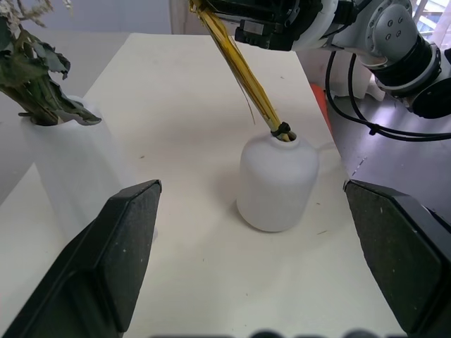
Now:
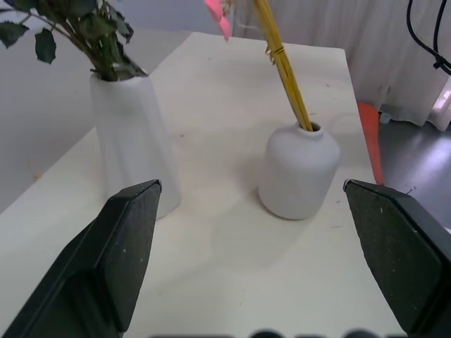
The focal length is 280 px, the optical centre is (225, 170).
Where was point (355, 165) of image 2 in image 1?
[325, 159]
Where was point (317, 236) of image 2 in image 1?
[305, 244]
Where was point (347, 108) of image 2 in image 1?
[304, 99]
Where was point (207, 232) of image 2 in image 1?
[192, 261]
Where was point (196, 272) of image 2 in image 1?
[190, 311]
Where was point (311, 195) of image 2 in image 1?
[295, 205]
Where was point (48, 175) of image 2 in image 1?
out of view
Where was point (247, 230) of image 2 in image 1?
[234, 251]
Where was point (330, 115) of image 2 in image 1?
[289, 108]
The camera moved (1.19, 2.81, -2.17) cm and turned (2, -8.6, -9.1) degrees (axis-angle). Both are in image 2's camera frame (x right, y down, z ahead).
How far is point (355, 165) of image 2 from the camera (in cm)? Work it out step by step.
In image 1: (325, 159)
Lens distortion: small
Corrected for the turn = (325, 159) rotated by (-2, 8.6, 9.1) degrees = (375, 189)
Shift in y = 189 − 165 = 24 px
Pixels from centre = 189 − 170 = 19 px
Depth = (focal length × move down − pixels from centre × move ahead) ÷ shift = (280 × 2.81 − 19 × (-2.17)) ÷ 24 = (786.8 − (-41.23)) ÷ 24 = 828.03 ÷ 24 = 34.5 cm
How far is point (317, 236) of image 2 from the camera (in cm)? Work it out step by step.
In image 1: (305, 244)
Lens distortion: small
Corrected for the turn = (305, 244) rotated by (-2, 8.6, 9.1) degrees = (339, 275)
Shift in y = 275 − 236 = 39 px
Pixels from centre = 275 − 170 = 105 px
Depth = (focal length × move down − pixels from centre × move ahead) ÷ shift = (280 × 2.81 − 105 × (-2.17)) ÷ 39 = (786.8 − (-227.85)) ÷ 39 = 1014.65 ÷ 39 = 26.0 cm
